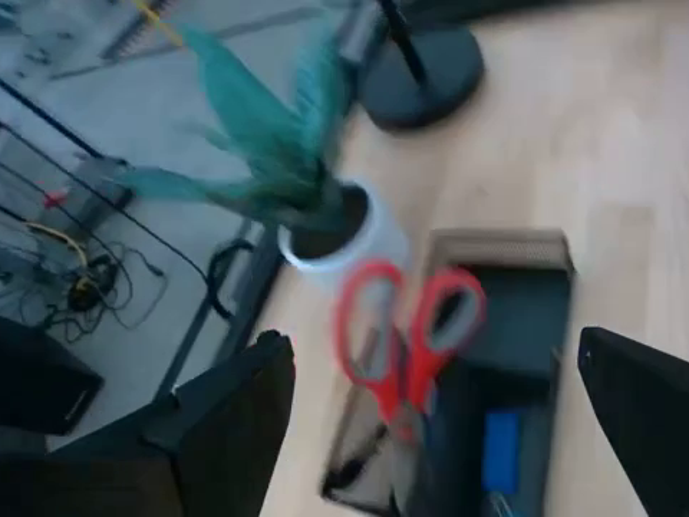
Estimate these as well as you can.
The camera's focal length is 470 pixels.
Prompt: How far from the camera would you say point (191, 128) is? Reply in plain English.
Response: The picture puts point (191, 128) at a depth of 9.3 feet.

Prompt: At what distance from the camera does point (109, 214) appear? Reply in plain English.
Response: From the lens, point (109, 214) is about 8.9 feet away.

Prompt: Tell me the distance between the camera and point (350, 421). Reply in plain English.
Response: In this image, the depth of point (350, 421) is roughly 0.9 feet.

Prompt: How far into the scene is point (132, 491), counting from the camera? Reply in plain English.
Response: Judging by eye, point (132, 491) is 0.2 feet from the camera.

